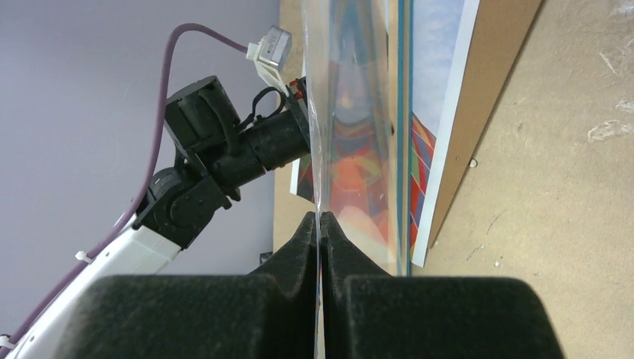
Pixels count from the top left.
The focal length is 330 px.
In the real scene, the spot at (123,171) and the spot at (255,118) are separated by 0.354 meters, point to point.
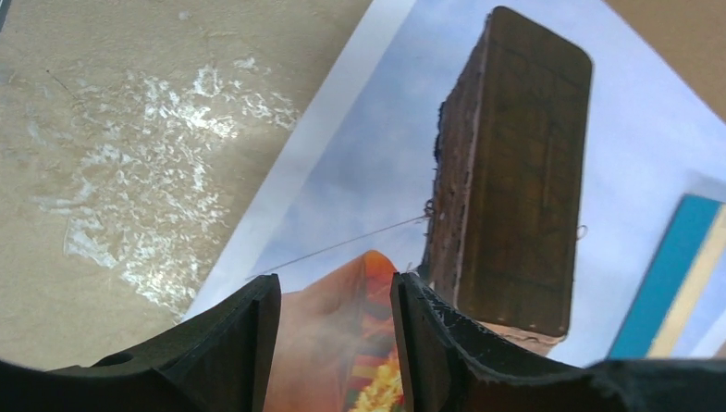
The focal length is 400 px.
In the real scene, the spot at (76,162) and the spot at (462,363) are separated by 0.180 meters, point to point.
